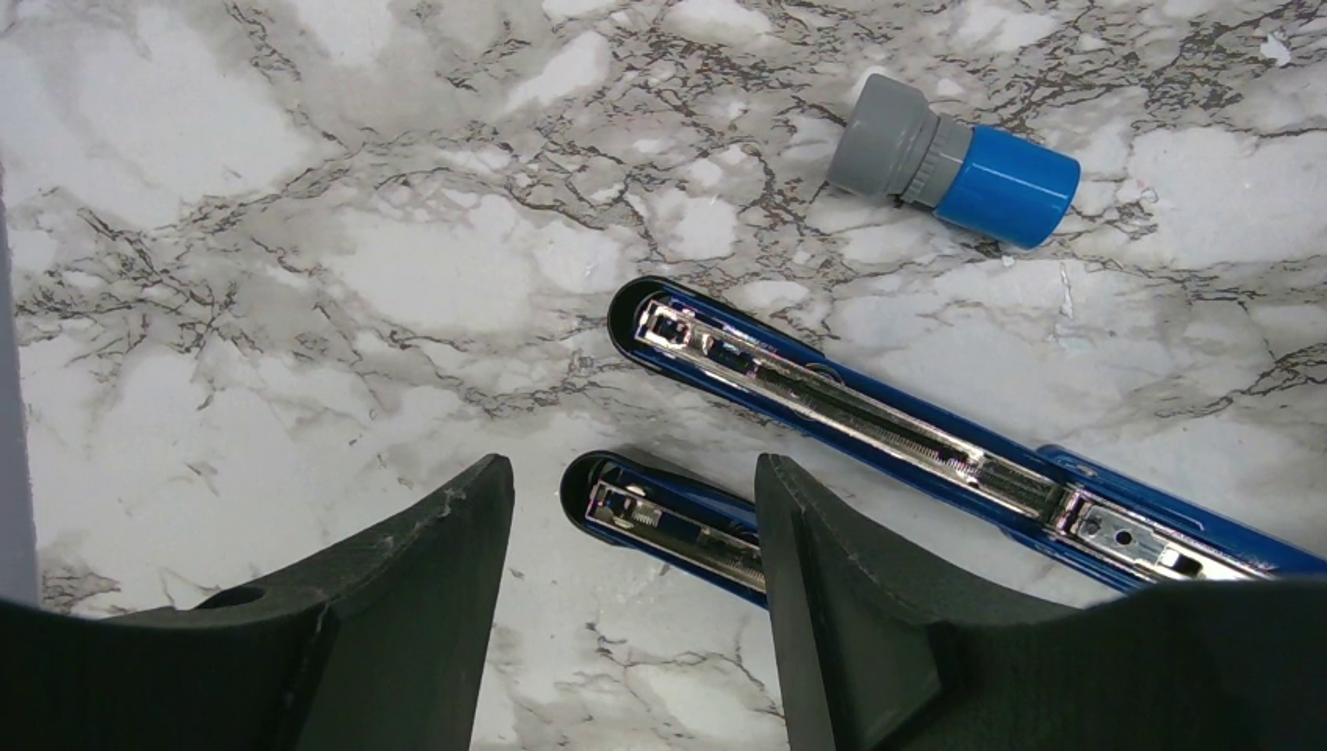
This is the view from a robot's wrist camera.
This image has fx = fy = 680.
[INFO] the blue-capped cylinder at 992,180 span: 2.5 in
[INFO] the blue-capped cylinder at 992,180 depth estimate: 7.3 in
